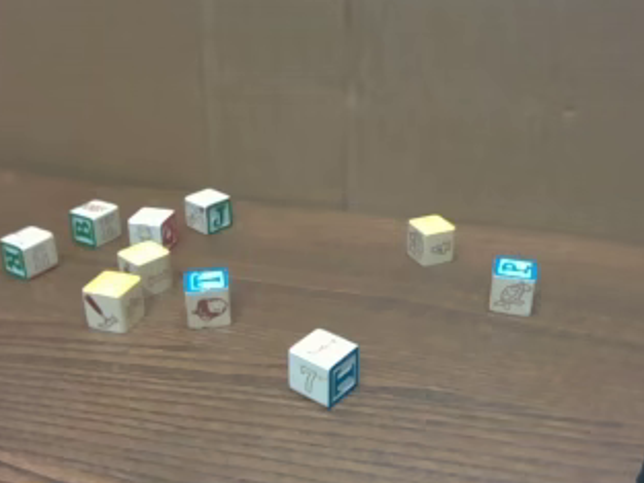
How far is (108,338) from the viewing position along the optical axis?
0.459 m

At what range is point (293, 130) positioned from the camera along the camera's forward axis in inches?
25.20

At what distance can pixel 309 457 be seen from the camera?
0.359 m

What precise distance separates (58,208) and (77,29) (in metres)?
0.185

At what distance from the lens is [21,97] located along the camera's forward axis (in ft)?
2.420

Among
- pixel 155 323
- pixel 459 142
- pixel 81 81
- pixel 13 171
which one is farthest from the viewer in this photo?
pixel 13 171

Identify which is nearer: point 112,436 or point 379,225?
point 112,436

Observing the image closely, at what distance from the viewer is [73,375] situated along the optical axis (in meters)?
0.422

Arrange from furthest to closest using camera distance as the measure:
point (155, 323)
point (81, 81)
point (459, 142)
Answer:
1. point (81, 81)
2. point (459, 142)
3. point (155, 323)

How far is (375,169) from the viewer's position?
2.068 feet

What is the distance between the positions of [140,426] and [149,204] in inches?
13.17

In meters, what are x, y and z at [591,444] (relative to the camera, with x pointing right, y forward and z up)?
(0.147, 0.366, -0.111)

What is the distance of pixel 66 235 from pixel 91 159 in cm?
16.0

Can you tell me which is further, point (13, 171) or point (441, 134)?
point (13, 171)

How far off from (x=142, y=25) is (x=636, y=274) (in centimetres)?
50.4

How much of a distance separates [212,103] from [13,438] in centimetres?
38.2

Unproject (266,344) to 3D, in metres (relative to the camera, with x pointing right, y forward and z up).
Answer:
(-0.038, 0.454, -0.069)

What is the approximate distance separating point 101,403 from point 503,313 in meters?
0.280

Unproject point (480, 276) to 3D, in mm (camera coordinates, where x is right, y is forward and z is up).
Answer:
(127, 536, -28)

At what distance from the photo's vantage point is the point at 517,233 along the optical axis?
607mm

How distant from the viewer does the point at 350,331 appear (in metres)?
0.467

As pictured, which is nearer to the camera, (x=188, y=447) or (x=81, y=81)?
(x=188, y=447)

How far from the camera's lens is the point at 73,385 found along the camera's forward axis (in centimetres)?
41.3
